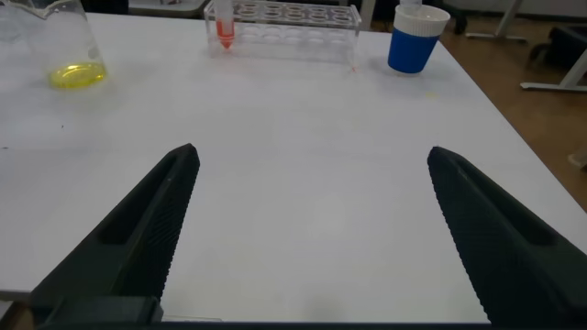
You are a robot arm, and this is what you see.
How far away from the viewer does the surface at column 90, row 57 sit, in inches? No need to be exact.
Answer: 16
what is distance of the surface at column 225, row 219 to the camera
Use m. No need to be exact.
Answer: 0.27
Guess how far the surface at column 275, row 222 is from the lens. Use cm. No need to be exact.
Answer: 27
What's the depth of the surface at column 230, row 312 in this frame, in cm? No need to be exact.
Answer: 22
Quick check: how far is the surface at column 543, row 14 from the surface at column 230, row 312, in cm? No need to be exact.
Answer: 446
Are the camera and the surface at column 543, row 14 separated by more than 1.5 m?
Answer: yes
